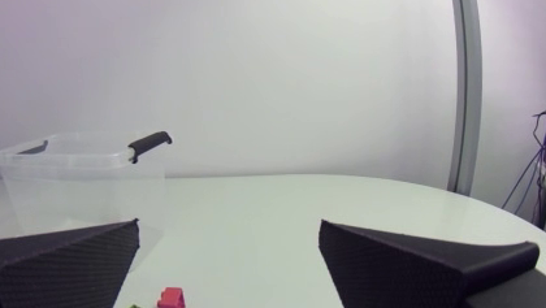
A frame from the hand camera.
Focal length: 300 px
Compared with pixel (368, 276), pixel (406, 17) is farther from the lens by 683 millimetres.
The camera sees pixel (378, 102) at a depth of 811 millimetres.
Straight-line distance, pixel (215, 30) to pixel (378, 102): 495 millimetres.
Of pixel (118, 137) and pixel (215, 30), the camera is farther from pixel (215, 30).
